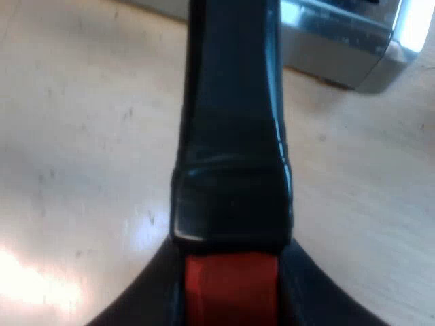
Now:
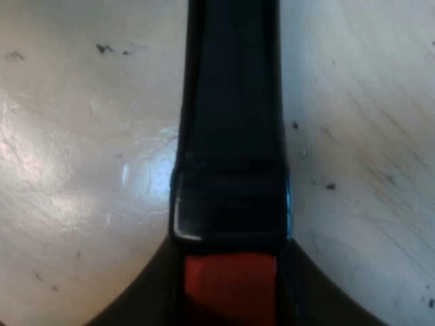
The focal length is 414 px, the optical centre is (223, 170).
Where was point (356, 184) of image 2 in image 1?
hidden
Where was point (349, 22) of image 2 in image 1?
hidden
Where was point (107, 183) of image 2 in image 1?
hidden
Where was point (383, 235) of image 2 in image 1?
hidden
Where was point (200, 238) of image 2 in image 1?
moved
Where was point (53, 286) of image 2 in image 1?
out of view
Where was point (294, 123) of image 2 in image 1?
hidden
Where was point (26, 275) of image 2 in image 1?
out of view
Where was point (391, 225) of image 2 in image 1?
hidden
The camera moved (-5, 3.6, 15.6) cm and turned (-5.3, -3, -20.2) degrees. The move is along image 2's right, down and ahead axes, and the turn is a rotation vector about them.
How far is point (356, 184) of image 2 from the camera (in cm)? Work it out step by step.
Same point in image 1: hidden, so can't triangulate
Depth ~ 12.5 cm
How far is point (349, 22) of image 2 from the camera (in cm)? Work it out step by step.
Same point in image 1: hidden, so can't triangulate
Depth ~ 12.6 cm
